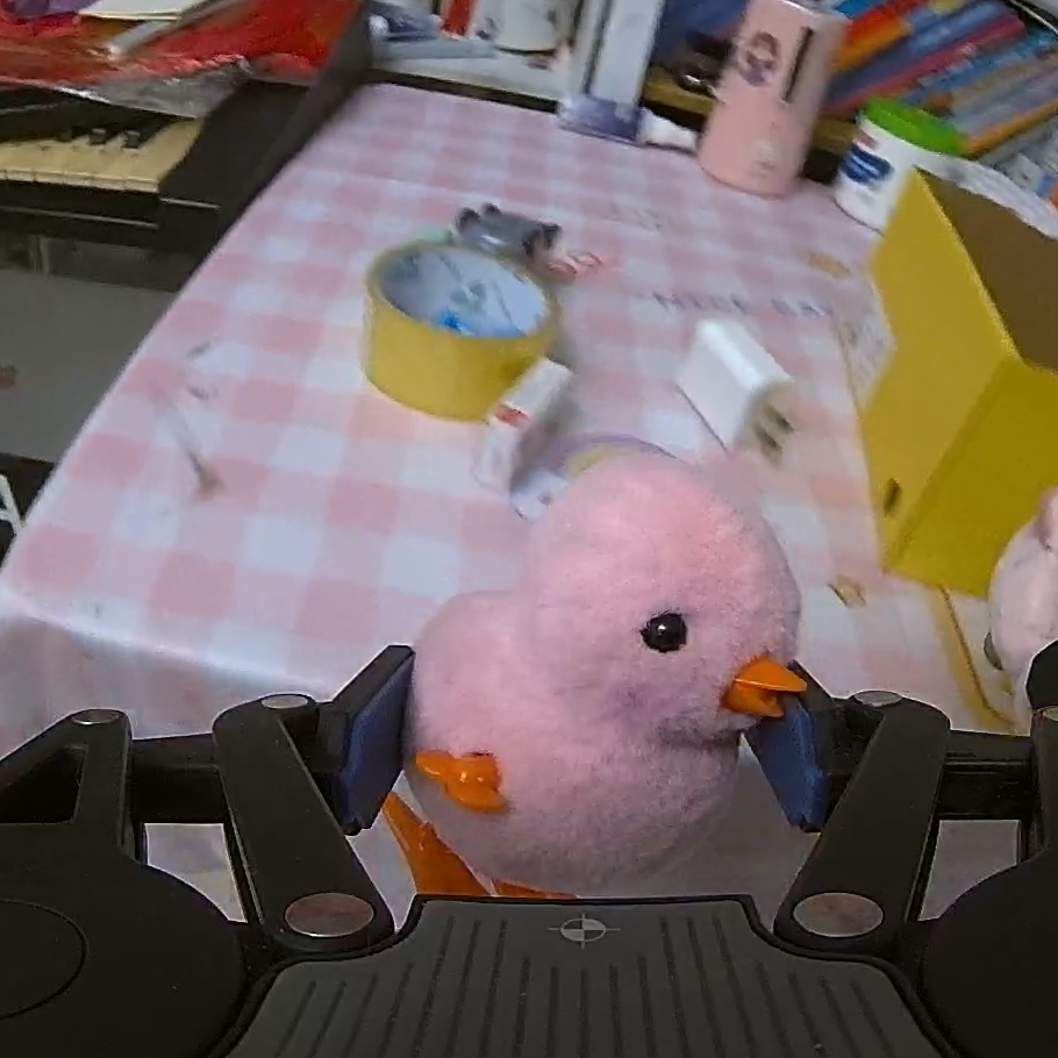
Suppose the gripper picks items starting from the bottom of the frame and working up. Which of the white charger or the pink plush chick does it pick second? The white charger
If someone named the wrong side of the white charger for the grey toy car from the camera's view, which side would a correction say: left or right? Left
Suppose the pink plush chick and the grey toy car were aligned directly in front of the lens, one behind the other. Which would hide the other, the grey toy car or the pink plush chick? The pink plush chick
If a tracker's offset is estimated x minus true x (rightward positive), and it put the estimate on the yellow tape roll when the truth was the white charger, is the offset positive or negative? Negative
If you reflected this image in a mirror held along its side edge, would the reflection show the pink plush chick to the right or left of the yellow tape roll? Left
